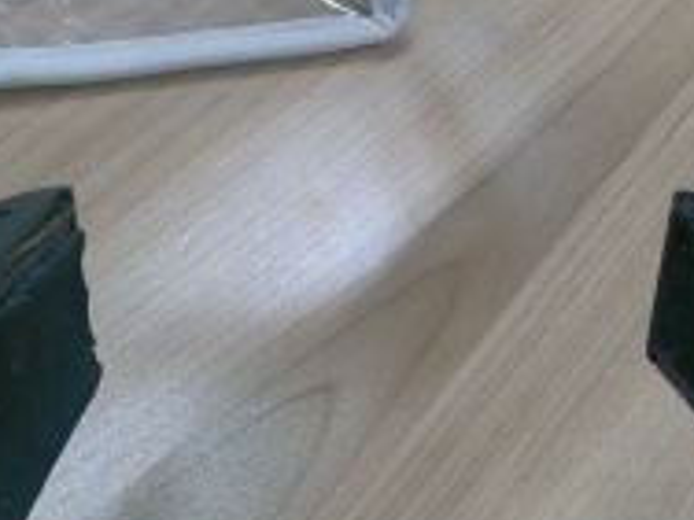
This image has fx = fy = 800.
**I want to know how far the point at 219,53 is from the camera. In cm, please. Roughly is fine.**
roughly 18 cm

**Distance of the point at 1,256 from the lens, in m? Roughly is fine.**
roughly 0.08 m

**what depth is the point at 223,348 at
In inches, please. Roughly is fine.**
roughly 6 in

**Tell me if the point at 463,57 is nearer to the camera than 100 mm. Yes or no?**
no

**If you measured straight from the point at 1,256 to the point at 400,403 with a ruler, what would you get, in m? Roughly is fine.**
roughly 0.09 m

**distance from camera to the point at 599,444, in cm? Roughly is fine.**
roughly 16 cm

